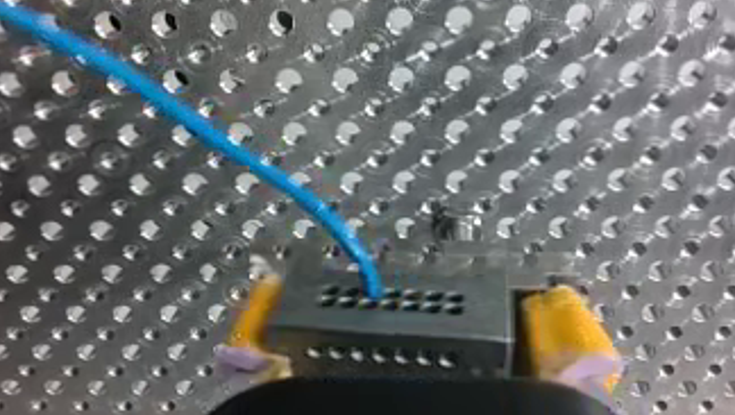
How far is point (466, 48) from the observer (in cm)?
22.8

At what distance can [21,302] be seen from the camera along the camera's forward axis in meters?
0.291

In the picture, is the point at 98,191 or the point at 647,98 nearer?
the point at 647,98

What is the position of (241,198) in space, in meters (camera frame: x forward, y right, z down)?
(0.261, -0.047, -0.003)

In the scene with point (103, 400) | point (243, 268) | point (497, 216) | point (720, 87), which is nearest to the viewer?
point (720, 87)

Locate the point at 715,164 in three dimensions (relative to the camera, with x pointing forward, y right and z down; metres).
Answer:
(0.237, 0.124, -0.015)

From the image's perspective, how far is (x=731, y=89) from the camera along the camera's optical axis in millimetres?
225

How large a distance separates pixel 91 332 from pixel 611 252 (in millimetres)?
215

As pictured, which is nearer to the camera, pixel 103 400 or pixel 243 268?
pixel 243 268

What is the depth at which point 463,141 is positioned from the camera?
0.795 feet

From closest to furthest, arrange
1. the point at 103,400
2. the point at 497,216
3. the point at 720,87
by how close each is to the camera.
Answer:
the point at 720,87 < the point at 497,216 < the point at 103,400

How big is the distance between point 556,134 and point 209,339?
6.48 inches

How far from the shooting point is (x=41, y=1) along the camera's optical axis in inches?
9.24

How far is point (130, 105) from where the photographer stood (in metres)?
0.248

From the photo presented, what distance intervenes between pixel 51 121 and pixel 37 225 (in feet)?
0.150

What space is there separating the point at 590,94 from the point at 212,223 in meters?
0.148

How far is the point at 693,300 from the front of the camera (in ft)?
0.861

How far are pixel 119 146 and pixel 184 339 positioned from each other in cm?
8.7

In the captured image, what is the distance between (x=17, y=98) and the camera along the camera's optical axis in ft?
0.822

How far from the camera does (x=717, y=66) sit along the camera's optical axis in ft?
0.730

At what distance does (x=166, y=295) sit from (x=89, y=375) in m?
0.058

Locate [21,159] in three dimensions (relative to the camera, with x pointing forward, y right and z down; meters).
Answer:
(0.262, -0.128, -0.018)

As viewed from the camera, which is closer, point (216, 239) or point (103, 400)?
point (216, 239)
